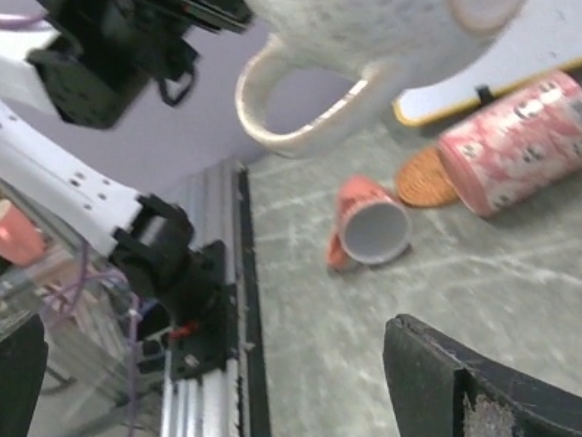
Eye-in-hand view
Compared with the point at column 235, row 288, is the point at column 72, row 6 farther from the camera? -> no
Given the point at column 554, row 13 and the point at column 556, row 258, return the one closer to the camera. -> the point at column 556, row 258
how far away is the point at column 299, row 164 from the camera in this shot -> approximately 79.0 cm
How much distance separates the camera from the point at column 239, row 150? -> approximately 88.7 cm
